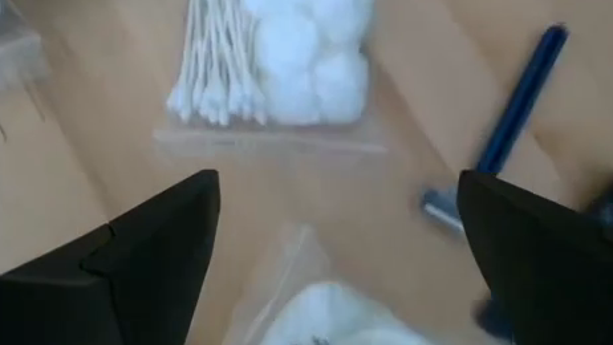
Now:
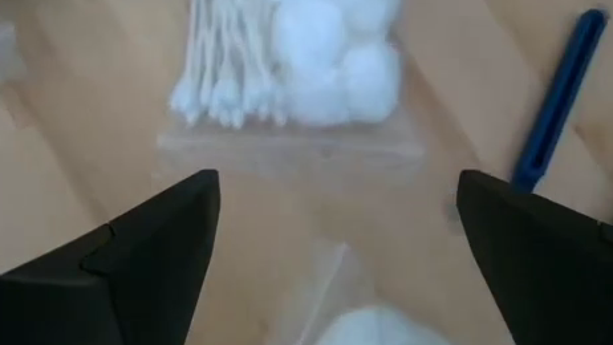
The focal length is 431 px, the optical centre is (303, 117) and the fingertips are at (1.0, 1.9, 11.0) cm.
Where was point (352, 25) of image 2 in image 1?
[325, 38]
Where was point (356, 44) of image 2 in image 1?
[328, 55]
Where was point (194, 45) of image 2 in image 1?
[189, 53]
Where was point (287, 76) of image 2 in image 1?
[267, 81]
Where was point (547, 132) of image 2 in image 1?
[506, 134]
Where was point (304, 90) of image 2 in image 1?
[282, 94]
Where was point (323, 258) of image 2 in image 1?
[290, 238]
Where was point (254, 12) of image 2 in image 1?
[240, 26]
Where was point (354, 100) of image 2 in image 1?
[325, 103]
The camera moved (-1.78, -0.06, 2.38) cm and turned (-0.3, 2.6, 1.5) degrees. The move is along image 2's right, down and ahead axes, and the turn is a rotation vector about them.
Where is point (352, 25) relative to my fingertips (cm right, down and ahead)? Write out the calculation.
In image 1: (325, 38)
Lens distortion: small
Corrected for the turn = (325, 38) rotated by (0.3, -2.6, -1.5) degrees = (303, 35)
Parallax in x = 303 - 352 = -49 px
Pixels from centre = 303 - 303 = 0 px
Depth = (focal length × move right - pixels from centre × move ahead) / parallax = (431 × (-1.78) - 0 × 2.38) / (-49) = (-767.18 - 0) / (-49) = -767.18 / (-49) = 15.7 cm
Right of the camera = (x - centre x) × depth / focal length = (352 - 303) × 15.7 / 431 = 1.8 cm
Down from the camera = (y - centre y) × depth / focal length = (25 - 117) × 15.7 / 431 = -3.4 cm
Offset = (right, down, depth) - fingertips = (1.8, -3.4, 15.7) - (1.0, 1.9, 11.0) = (0.8, -5.3, 4.7) cm
Between the fingers? no
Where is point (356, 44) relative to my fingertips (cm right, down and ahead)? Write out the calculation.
In image 1: (328, 55)
Lens distortion: small
Corrected for the turn = (328, 55) rotated by (0.3, -2.6, -1.5) degrees = (307, 52)
Parallax in x = 307 - 356 = -49 px
Pixels from centre = 307 - 303 = 4 px
Depth = (focal length × move right - pixels from centre × move ahead) / parallax = (431 × (-1.78) - 4 × 2.38) / (-49) = (-767.18 - 9.52) / (-49) = -776.7 / (-49) = 15.9 cm
Right of the camera = (x - centre x) × depth / focal length = (356 - 303) × 15.9 / 431 = 2.0 cm
Down from the camera = (y - centre y) × depth / focal length = (44 - 117) × 15.9 / 431 = -2.7 cm
Offset = (right, down, depth) - fingertips = (2.0, -2.7, 15.9) - (1.0, 1.9, 11.0) = (1.0, -4.6, 4.9) cm
Between the fingers? no
